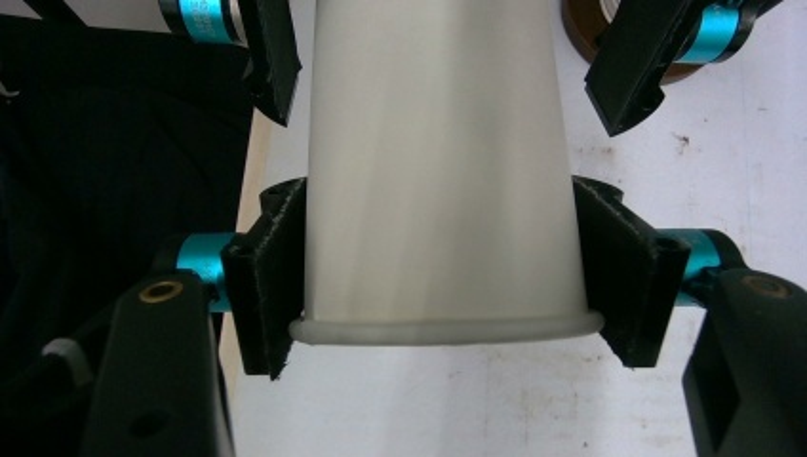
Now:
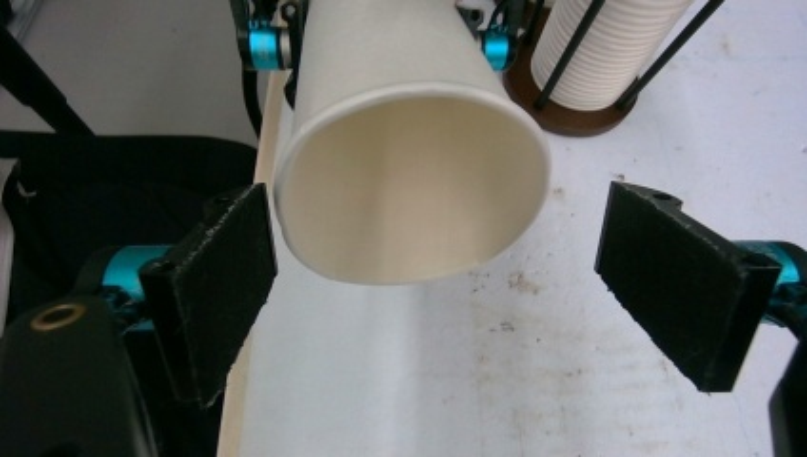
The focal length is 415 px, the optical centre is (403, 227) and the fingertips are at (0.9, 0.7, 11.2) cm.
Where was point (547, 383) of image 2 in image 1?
[563, 366]
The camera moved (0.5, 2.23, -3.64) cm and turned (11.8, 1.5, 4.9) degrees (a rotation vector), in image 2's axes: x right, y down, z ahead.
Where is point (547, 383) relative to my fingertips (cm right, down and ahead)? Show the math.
Match in image 1: (563, 366)
Lens distortion: small
Corrected for the turn = (563, 366) rotated by (-11.8, -1.5, -4.9) degrees = (581, 452)
Shift in y = 452 − 383 = 69 px
Pixels from centre = 452 − 227 = 225 px
Depth = (focal length × move down − pixels from centre × move ahead) / shift = (415 × 2.23 − 225 × (-3.64)) / 69 = (925.45 − (-819)) / 69 = 1744.45 / 69 = 25.3 cm
Right of the camera = (x − centre x) × depth / focal length = (547 − 403) × 25.3 / 415 = 8.8 cm
Down from the camera = (y − centre y) × depth / focal length = (383 − 227) × 25.3 / 415 = 9.5 cm
Offset = (right, down, depth) − fingertips = (8.8, 9.5, 25.3) − (0.9, 0.7, 11.2) = (7.9, 8.8, 14.1) cm
Is that point where the fingertips would close? no
